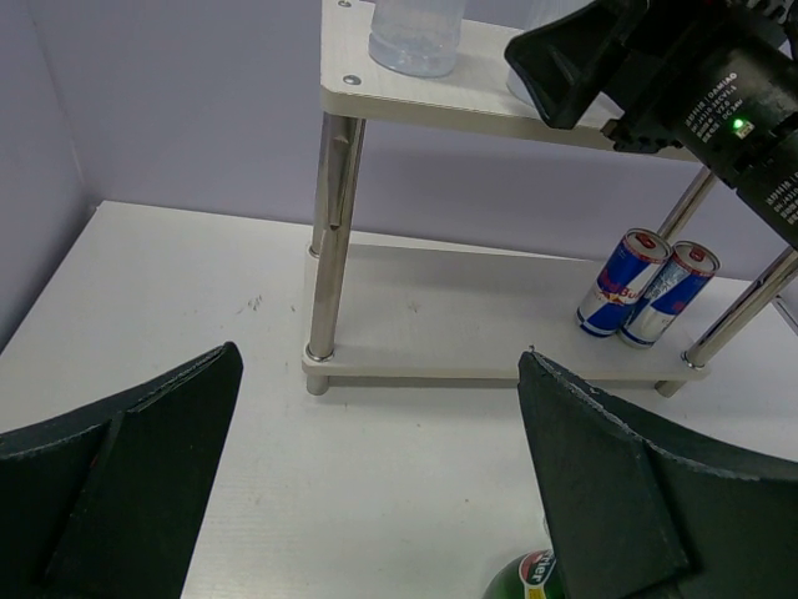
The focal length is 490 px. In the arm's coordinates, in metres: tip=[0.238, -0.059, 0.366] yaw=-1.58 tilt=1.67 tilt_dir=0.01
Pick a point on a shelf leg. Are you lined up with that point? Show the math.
Shelf leg: pixel (347, 130)
Where the gripper would land if it went straight down: below the picture
Error right in the picture ~ -0.023 m
Error up in the picture ~ 0.221 m
Picture right, in the arm's axes = (cos(yaw), sin(yaw)) = (cos(-1.58), sin(-1.58)) = (-0.009, -1.000)
Picture up, in the arm's axes = (-sin(yaw), cos(yaw)) = (1.000, -0.009)
Move = error right * picture right + error up * picture up = -0.023 * (-0.009, -1.000) + 0.221 * (1.000, -0.009) = (0.221, 0.021) m
Target = tip + move = (0.238, -0.059) + (0.221, 0.021) = (0.459, -0.038) m
Distance to move = sqrt(0.221**2 + 0.021**2) = 0.222 m
Lined up (within 0.02 m)? 0.222 >= 0.02, so no
